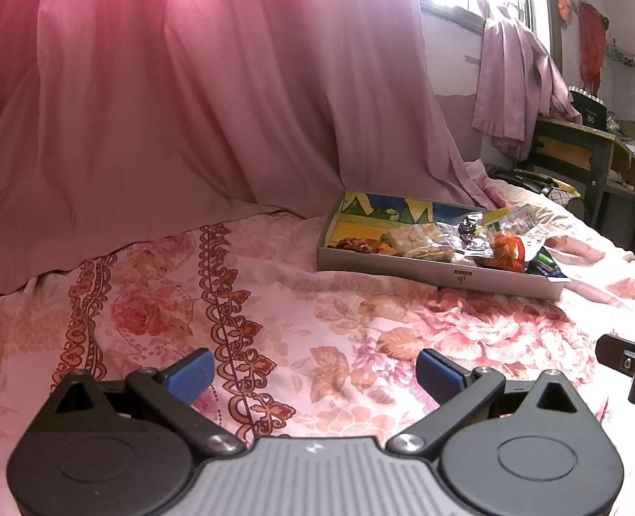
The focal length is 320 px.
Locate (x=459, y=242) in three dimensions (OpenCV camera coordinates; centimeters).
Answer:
(20.6, -2.5, 42.6)

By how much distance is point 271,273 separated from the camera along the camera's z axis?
0.379 m

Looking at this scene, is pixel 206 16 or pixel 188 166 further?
pixel 188 166

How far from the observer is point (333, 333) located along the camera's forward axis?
0.313m

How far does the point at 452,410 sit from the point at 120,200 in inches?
23.48

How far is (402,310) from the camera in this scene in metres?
0.352

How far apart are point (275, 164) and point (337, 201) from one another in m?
0.159

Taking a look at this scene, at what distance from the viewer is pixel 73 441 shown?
0.046 m

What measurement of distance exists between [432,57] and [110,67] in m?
0.803

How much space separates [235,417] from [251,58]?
23.77 inches

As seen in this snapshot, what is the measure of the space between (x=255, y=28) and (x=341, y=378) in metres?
0.631

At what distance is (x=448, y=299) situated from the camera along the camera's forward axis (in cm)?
36.8

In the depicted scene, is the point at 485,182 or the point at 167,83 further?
the point at 485,182

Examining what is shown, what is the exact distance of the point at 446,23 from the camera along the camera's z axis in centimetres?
68.9

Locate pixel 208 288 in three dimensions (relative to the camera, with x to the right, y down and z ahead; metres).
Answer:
(-0.132, 0.036, 0.365)

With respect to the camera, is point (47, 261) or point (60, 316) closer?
point (60, 316)

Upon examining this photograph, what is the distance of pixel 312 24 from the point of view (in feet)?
1.683

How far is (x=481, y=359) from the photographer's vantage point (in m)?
0.281

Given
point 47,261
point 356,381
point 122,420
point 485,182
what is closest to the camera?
point 122,420

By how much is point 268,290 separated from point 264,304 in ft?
0.083

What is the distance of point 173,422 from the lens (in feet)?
0.213

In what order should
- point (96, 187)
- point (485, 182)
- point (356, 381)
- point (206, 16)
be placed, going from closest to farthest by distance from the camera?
point (356, 381), point (206, 16), point (96, 187), point (485, 182)

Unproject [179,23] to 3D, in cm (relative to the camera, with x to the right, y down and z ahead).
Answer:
(-23.2, -40.7, 39.2)
